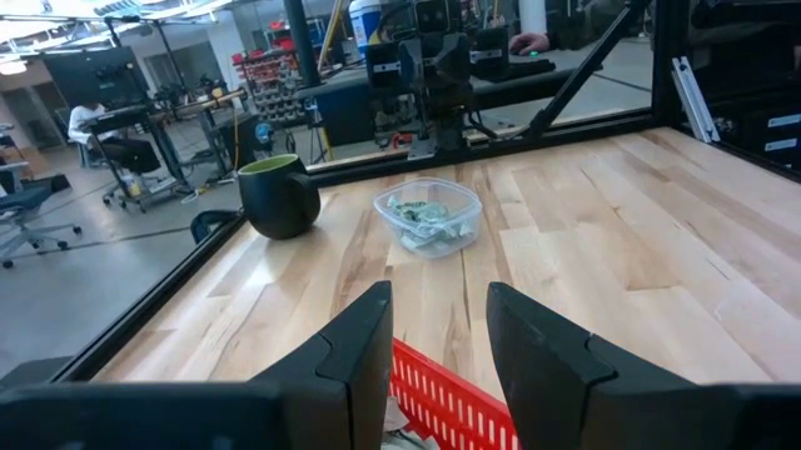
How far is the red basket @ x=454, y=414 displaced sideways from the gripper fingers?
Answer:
1.8 centimetres to the right
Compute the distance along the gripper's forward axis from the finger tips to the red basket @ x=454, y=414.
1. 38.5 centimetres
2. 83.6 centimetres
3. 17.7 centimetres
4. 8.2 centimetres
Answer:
4
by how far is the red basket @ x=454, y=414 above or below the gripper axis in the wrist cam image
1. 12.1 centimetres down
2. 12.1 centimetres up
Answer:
1
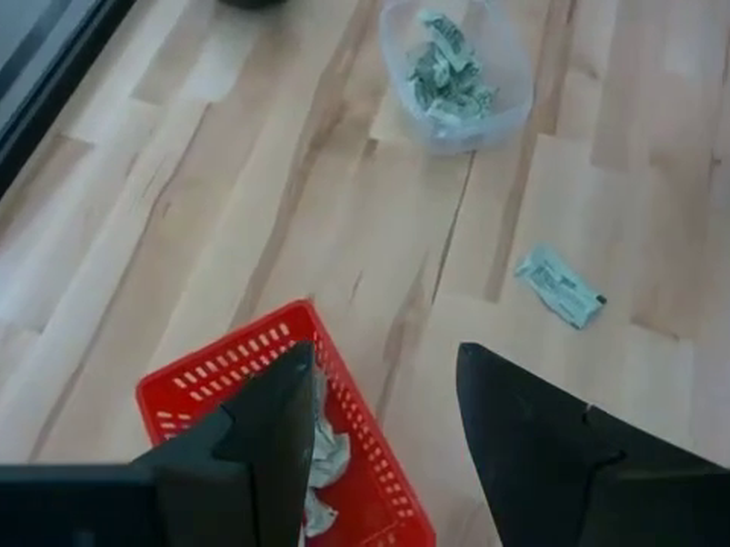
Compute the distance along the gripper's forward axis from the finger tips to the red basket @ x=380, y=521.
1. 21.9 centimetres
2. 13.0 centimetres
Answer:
2
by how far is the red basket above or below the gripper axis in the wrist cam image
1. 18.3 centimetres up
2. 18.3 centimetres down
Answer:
2
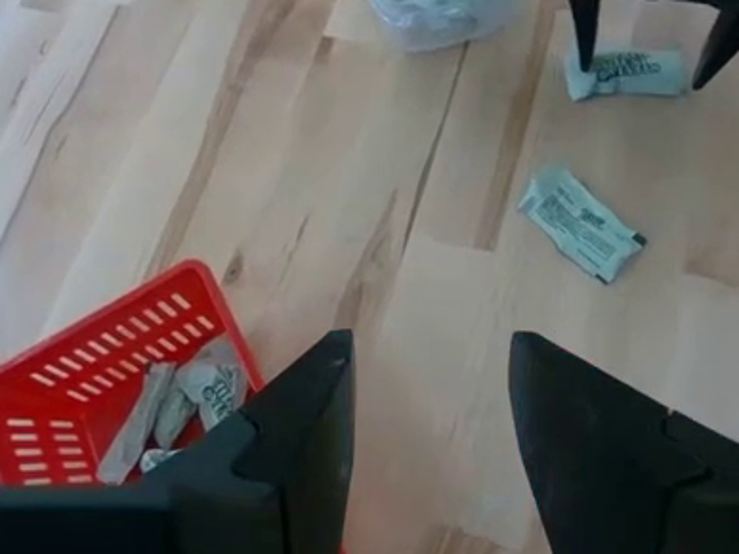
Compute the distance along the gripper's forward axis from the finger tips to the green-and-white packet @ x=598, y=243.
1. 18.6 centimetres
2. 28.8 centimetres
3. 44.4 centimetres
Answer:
1
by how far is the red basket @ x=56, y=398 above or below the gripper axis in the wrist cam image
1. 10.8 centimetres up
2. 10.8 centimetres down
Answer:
2
